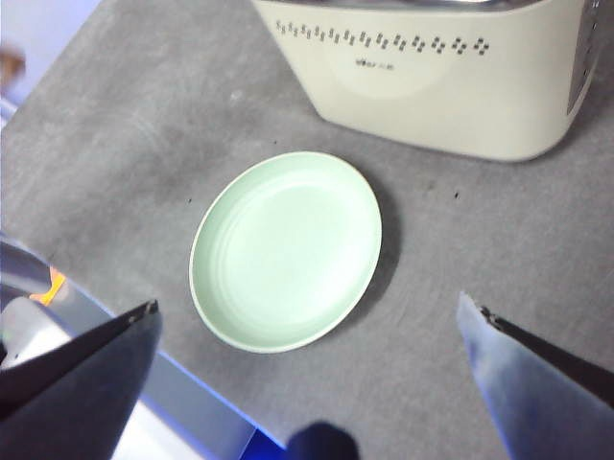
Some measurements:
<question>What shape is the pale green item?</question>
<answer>It is round, with a shallow raised rim.</answer>
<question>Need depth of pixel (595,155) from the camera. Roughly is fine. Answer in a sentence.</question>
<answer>The depth of pixel (595,155) is 35 centimetres.</answer>
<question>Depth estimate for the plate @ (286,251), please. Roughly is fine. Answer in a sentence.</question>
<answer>The plate @ (286,251) sits 42 centimetres from the camera.</answer>
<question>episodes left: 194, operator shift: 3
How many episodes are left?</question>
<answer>There are 194 episodes left.</answer>
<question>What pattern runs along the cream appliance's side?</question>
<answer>Rows of small dark holes</answer>
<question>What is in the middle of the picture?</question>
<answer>It is a plate.</answer>
